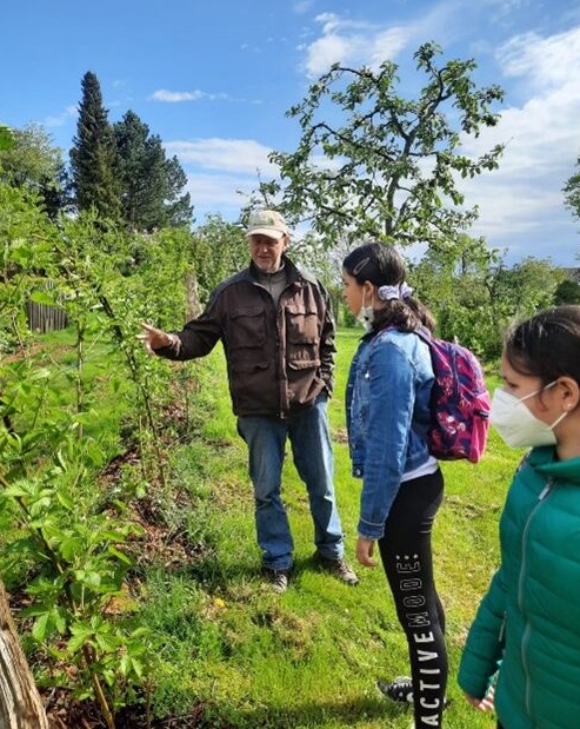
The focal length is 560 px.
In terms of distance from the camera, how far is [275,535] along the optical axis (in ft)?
11.5

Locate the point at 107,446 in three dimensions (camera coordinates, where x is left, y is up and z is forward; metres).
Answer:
(1.54, -0.69, 4.67)

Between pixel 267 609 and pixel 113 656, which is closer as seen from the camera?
pixel 113 656

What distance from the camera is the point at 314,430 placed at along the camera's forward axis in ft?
11.7

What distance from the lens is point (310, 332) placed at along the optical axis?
3.45 m

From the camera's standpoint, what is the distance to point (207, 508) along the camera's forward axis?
411 cm

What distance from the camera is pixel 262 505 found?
3.47 metres

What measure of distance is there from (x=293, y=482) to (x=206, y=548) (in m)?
1.56

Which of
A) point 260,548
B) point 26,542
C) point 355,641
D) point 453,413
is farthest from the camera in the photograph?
point 260,548

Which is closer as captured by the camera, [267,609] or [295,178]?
[267,609]

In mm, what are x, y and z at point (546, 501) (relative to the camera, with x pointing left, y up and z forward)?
(-623, -331, 1365)

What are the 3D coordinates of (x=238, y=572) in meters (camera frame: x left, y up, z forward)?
(0.32, -1.29, 3.47)

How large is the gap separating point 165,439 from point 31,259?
3.77 meters

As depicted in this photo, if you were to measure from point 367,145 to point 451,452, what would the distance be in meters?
3.28

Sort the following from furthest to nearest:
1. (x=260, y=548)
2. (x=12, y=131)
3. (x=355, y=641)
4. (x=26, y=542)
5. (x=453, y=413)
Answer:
(x=260, y=548) → (x=355, y=641) → (x=453, y=413) → (x=26, y=542) → (x=12, y=131)

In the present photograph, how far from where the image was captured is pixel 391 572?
7.25ft

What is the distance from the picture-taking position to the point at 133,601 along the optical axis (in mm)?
2971

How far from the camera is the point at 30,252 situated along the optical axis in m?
1.73

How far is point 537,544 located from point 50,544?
52.8 inches

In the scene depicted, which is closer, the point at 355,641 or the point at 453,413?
the point at 453,413

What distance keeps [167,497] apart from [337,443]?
3.09 m

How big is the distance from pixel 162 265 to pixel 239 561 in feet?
10.2

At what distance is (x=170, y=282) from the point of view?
215 inches
